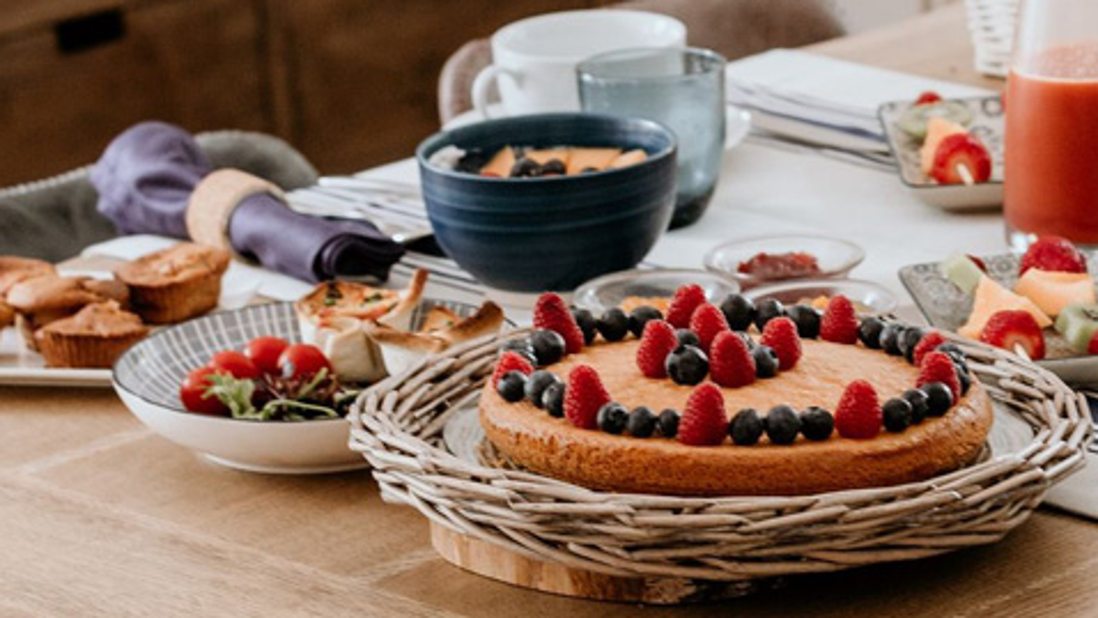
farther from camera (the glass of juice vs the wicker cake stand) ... The glass of juice.
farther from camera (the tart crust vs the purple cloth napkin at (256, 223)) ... The purple cloth napkin.
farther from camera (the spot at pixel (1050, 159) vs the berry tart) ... The spot at pixel (1050, 159).
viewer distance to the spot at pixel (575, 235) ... 228 centimetres.
